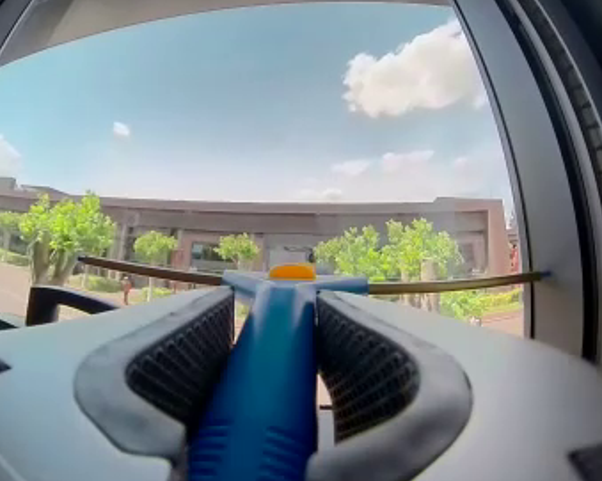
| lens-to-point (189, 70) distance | 0.35 meters |
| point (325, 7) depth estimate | 0.31 meters |
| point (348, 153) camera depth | 0.34 meters |
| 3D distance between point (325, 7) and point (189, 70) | 0.25 meters |
